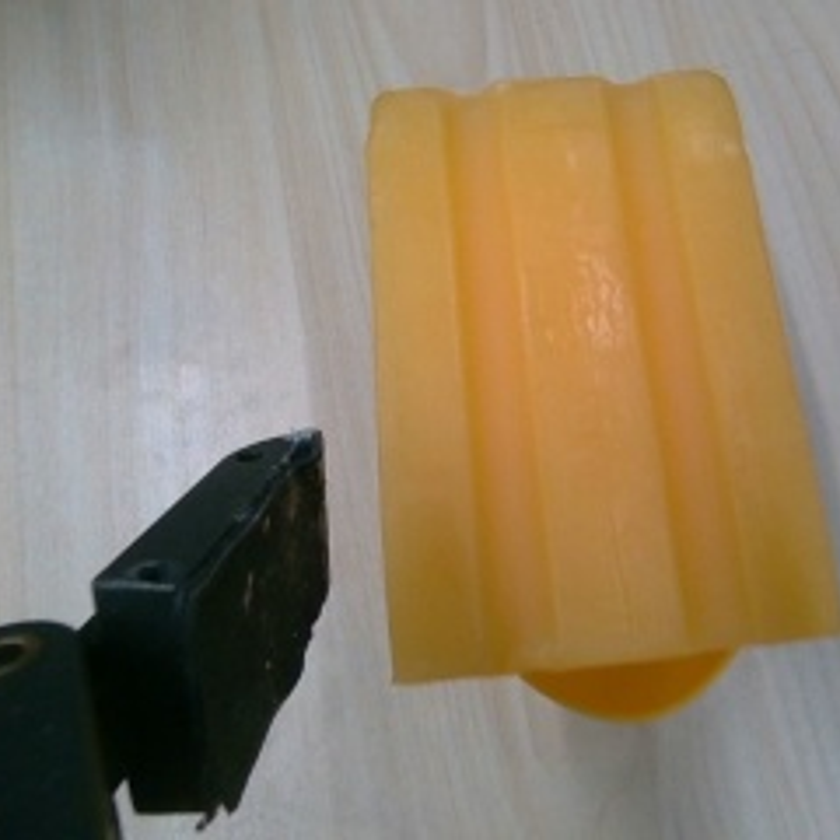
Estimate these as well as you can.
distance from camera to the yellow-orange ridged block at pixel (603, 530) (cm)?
11.9 centimeters
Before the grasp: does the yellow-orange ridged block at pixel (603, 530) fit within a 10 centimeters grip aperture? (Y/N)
Y
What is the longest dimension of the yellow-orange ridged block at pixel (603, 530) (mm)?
117 millimeters
